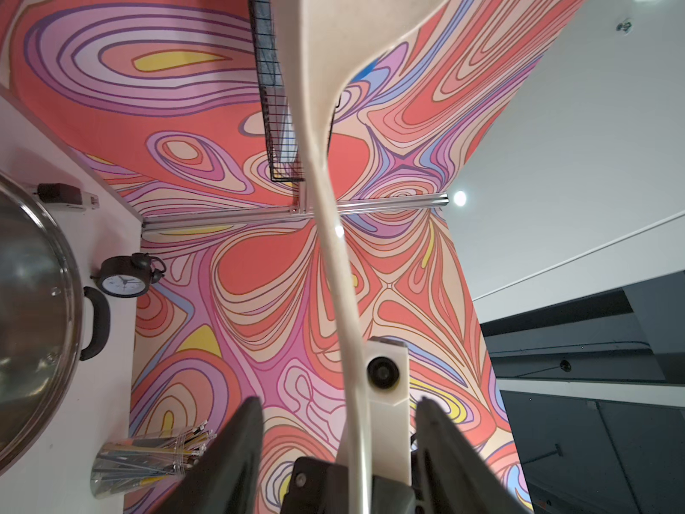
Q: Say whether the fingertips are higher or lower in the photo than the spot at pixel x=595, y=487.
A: Higher.
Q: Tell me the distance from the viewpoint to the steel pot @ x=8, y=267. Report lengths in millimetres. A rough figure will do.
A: ~318 millimetres.
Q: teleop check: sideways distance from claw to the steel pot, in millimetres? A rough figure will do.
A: Left by 369 millimetres.
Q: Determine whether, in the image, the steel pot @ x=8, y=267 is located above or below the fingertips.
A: Above.
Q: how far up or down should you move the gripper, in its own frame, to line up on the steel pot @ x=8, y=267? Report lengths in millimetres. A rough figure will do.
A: Down by 69 millimetres.
